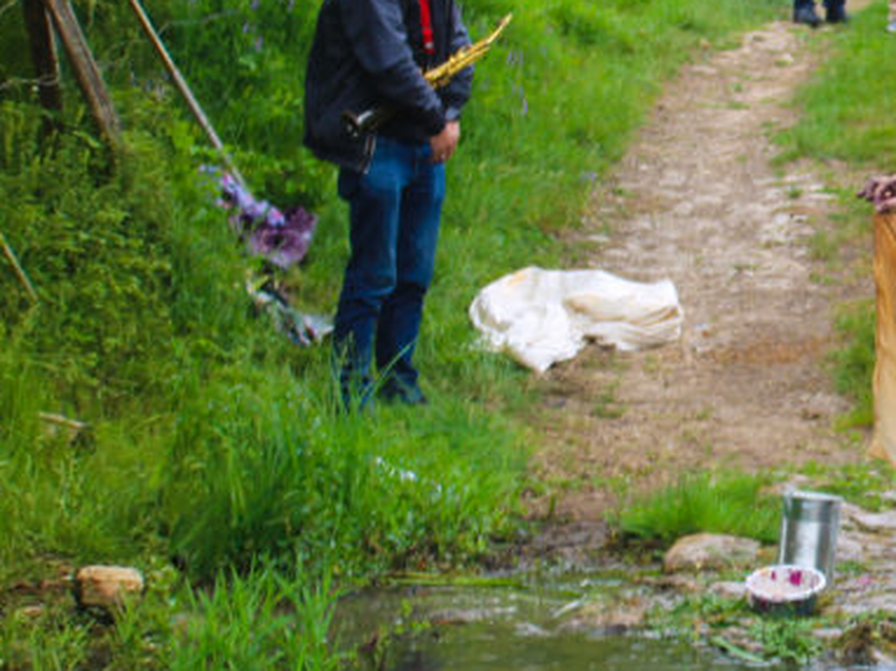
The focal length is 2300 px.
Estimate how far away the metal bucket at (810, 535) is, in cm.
718.4
